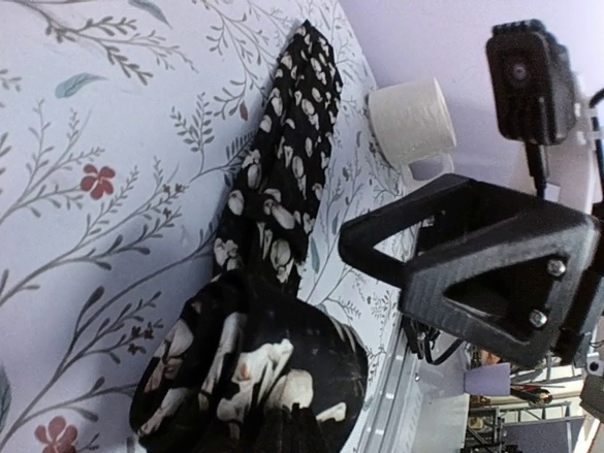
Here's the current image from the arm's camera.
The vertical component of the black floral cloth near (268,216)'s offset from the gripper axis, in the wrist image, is 0.03 m up.
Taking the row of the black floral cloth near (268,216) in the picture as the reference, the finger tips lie below it.
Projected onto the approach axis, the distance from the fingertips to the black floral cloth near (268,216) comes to 0.09 m.
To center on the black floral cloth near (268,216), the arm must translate left.
